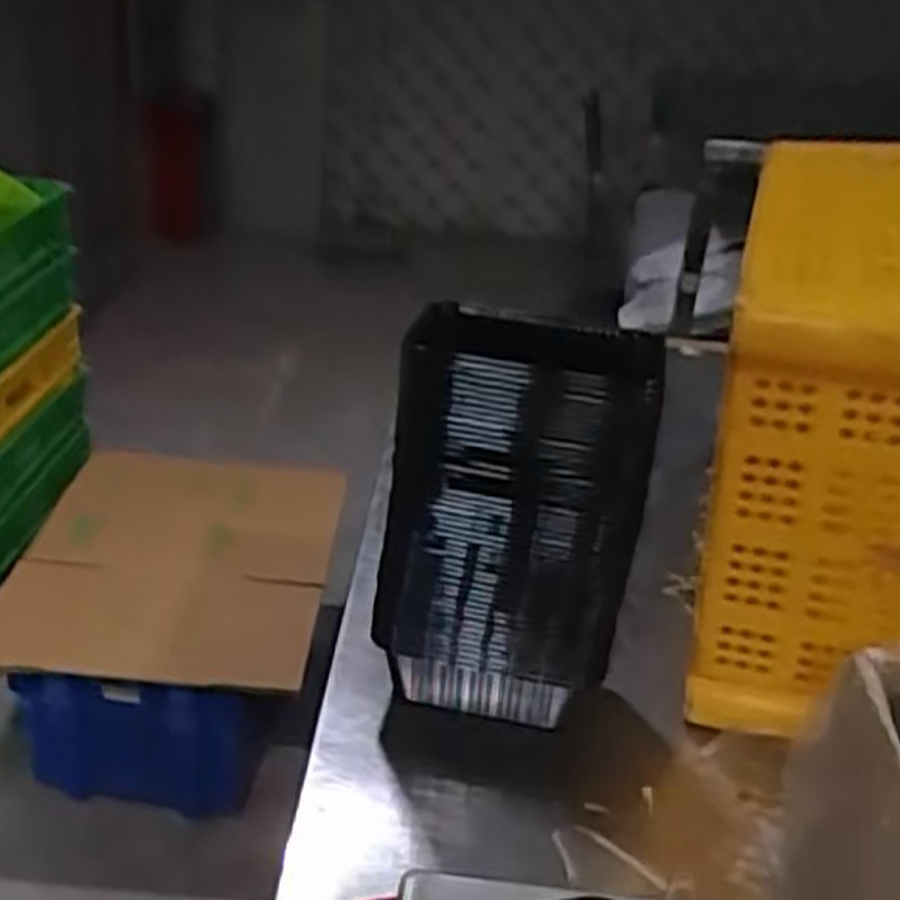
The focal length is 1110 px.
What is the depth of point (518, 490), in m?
0.776
